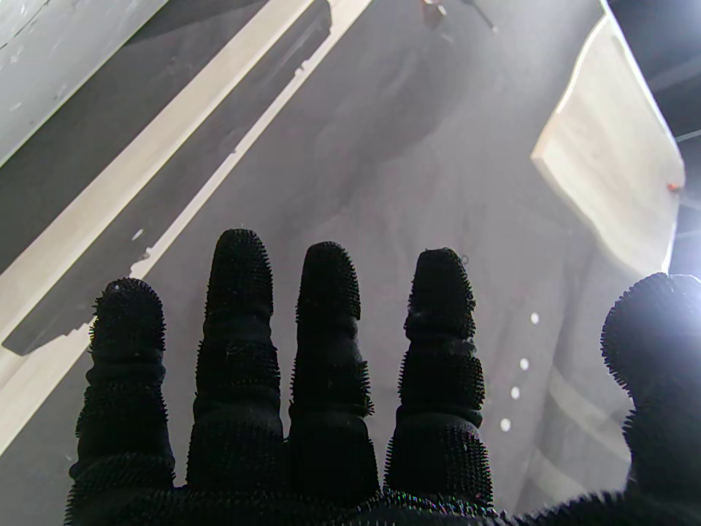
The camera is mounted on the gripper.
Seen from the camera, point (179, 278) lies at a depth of 438 millimetres.
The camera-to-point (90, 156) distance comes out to 392 millimetres.
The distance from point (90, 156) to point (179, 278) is 154 millimetres.
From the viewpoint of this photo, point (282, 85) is 523 millimetres away.
